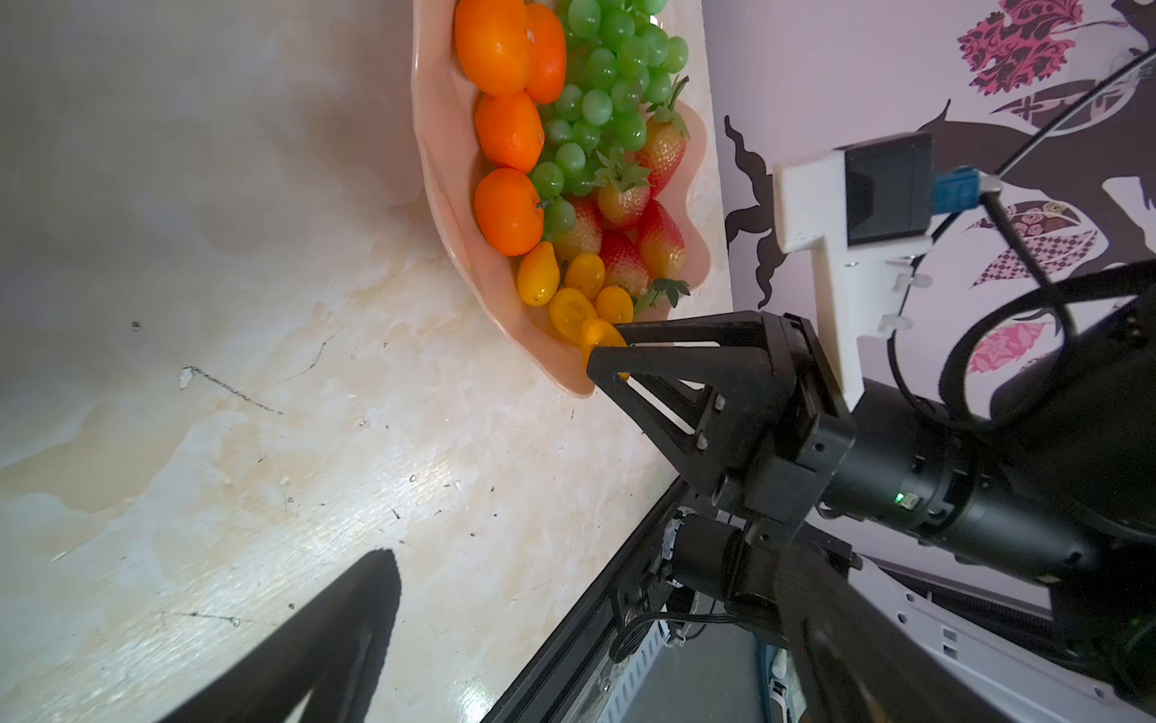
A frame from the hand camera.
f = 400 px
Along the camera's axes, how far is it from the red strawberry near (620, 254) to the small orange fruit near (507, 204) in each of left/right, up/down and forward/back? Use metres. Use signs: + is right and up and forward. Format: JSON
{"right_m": -0.065, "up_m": 0.010, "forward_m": -0.069}
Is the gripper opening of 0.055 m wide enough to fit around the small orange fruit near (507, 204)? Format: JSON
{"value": true}
